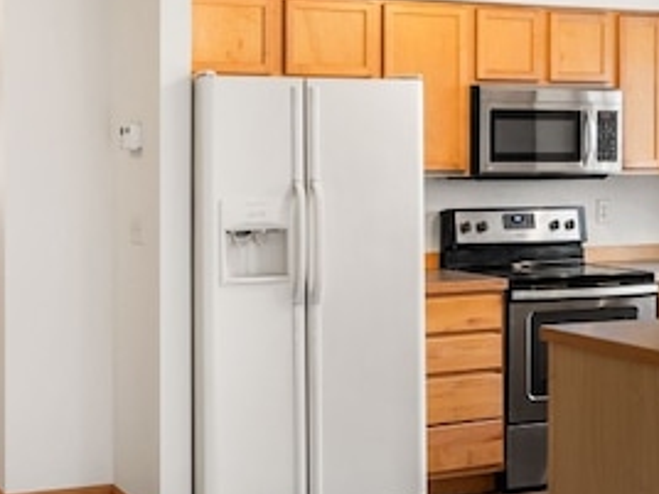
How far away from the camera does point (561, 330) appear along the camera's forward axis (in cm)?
403

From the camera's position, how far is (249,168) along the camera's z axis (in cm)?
516

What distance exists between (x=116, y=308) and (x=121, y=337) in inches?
5.0

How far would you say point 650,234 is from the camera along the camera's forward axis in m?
6.84

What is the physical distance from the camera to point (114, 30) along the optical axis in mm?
5669

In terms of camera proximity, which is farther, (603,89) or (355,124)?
(603,89)

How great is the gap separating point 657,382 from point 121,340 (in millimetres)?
2616

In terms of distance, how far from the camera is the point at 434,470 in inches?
225

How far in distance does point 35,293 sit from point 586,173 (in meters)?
2.33

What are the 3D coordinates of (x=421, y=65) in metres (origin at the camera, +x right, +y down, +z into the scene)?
(0.37, -0.73, 6.01)

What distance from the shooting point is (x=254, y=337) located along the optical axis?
17.1 ft

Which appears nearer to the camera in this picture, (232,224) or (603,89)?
(232,224)

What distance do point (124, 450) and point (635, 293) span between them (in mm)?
2134

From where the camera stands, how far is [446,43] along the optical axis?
6.06 m

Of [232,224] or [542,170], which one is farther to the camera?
[542,170]

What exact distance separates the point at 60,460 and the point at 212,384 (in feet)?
3.01

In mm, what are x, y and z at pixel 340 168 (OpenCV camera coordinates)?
(41, -278, 5305)

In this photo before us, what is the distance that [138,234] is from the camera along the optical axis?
544cm

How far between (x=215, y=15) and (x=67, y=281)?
45.1 inches

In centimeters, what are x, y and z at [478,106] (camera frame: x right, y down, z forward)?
(61, -57, 608)

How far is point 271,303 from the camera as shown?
5224 mm
